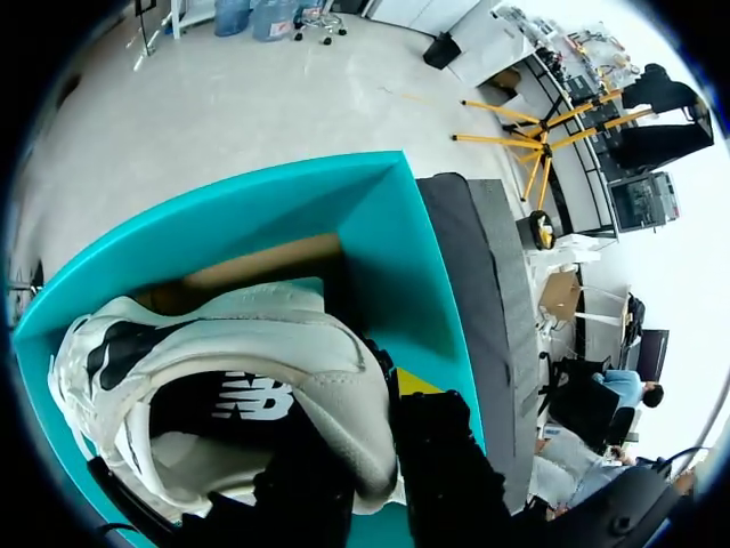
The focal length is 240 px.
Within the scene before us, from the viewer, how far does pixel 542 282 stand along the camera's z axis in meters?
1.66

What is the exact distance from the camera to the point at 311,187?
111mm

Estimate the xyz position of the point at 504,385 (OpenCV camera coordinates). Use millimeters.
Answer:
(209, 176, 340)

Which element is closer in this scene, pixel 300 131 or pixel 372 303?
pixel 372 303

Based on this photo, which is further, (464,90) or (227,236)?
(464,90)

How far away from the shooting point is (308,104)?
3.171ft

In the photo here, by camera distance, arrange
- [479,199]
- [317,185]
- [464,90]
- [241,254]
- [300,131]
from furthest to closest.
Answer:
[464,90] → [300,131] → [479,199] → [241,254] → [317,185]

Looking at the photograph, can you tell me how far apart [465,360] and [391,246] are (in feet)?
0.27

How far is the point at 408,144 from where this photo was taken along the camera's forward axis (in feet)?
3.95

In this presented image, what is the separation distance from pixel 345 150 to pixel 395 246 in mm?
1112

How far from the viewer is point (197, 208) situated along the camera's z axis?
0.254 feet

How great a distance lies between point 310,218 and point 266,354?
11.8 cm

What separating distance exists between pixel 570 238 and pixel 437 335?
173.2 centimetres

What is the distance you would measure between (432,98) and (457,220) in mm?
1606

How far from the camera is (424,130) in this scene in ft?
4.13

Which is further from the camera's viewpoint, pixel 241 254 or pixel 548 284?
pixel 548 284

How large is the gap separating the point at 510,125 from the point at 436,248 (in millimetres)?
2324

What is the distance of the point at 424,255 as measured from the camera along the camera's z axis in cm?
12.2

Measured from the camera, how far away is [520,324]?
14.29 inches

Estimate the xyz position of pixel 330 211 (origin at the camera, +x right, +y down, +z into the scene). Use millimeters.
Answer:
(-36, -49, 163)

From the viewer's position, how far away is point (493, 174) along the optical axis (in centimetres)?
149.8

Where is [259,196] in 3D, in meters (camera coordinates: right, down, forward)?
(-0.057, -0.039, 0.097)

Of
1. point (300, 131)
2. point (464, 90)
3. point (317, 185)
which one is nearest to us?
point (317, 185)
